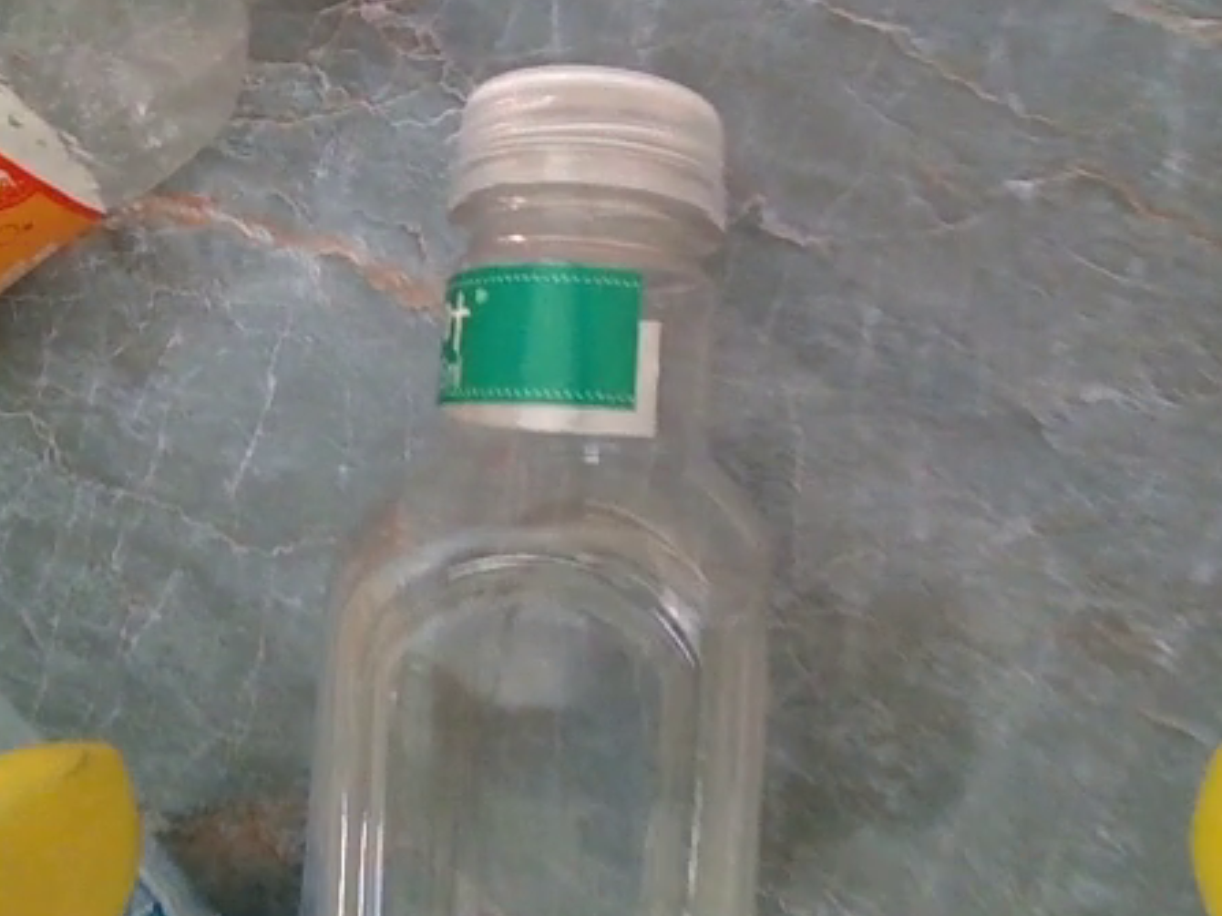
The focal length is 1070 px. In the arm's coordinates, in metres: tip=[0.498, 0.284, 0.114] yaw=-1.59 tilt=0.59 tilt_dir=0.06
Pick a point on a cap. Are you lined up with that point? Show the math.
Cap: pixel (608, 127)
Spot straight below the gripper: (678, 720)
Offset right in the picture ≈ -0.009 m
Offset up in the picture ≈ 0.077 m
Picture right, in the arm's axes = (cos(yaw), sin(yaw)) = (cos(-1.59), sin(-1.59)) = (-0.019, -1.000)
Picture up, in the arm's axes = (-sin(yaw), cos(yaw)) = (1.000, -0.019)
Move = offset right · picture right + offset up · picture up = -0.009 · (-0.019, -1.000) + 0.077 · (1.000, -0.019) = (0.077, 0.008) m
Target = tip + move = (0.498, 0.284) + (0.077, 0.008) = (0.575, 0.292) m
Length of the move = √(0.077² + 0.008²) = 0.077 m
Lined up (within 0.02 m)? 0.077 ≥ 0.02, so no
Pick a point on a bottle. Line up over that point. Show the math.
Bottle: pixel (12, 4)
Spot straight below the gripper: (678, 720)
Offset right in the picture ≈ -0.093 m
Offset up in the picture ≈ 0.095 m
Picture right, in the arm's axes = (cos(yaw), sin(yaw)) = (cos(-1.59), sin(-1.59)) = (-0.019, -1.000)
Picture up, in the arm's axes = (-sin(yaw), cos(yaw)) = (1.000, -0.019)
Move = offset right · picture right + offset up · picture up = -0.093 · (-0.019, -1.000) + 0.095 · (1.000, -0.019) = (0.097, 0.091) m
Target = tip + move = (0.498, 0.284) + (0.097, 0.091) = (0.595, 0.375) m
Length of the move = √(0.097² + 0.091²) = 0.133 m
Lined up already (within 0.02 m)? 0.133 ≥ 0.02, so no
